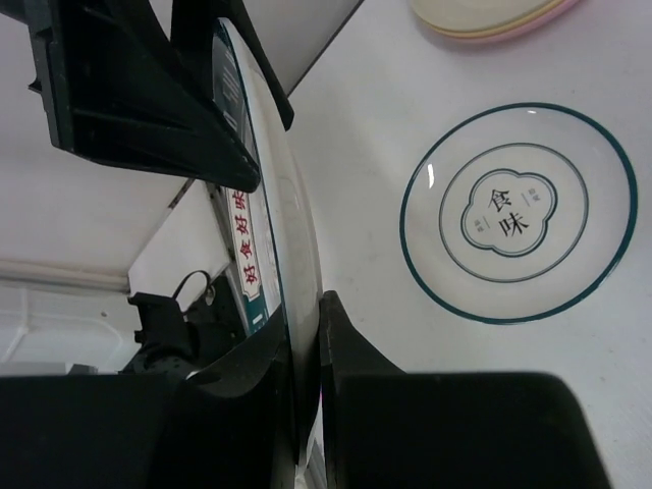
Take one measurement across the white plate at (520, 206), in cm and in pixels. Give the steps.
True size ≈ 17.9 cm
Edges: (519, 104), (519, 321)
Size in the image = 321 - 104 = 217 px
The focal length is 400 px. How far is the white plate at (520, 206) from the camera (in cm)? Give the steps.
Distance from the camera = focal length × true size / size in the image = 400 × 17.9 / 217 = 33.0 cm
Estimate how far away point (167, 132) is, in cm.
17.4
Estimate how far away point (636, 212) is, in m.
0.267
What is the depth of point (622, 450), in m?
0.255
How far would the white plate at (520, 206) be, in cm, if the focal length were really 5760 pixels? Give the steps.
Distance from the camera = focal length × true size / size in the image = 5760 × 17.9 / 217 = 475.1 cm
